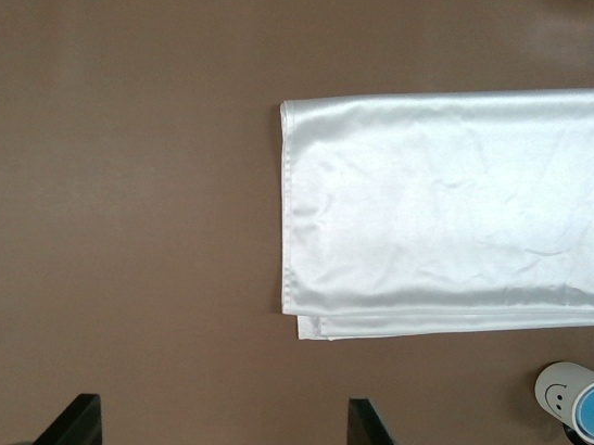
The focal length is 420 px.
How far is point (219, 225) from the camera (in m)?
0.628
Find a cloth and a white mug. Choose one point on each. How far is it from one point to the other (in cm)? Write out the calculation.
Cloth: at (440, 211), depth ≈ 62.6 cm
White mug: at (566, 386), depth ≈ 60.4 cm
Gap in the image plane ≈ 31.0 cm
Depth gap = 62.6 - 60.4 = 2.2 cm
Total distance = √(gap in the image plane² + depth gap²) = √(31.0² + 2.2²) = 31.1 cm
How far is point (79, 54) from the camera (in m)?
0.601
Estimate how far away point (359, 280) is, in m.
0.631
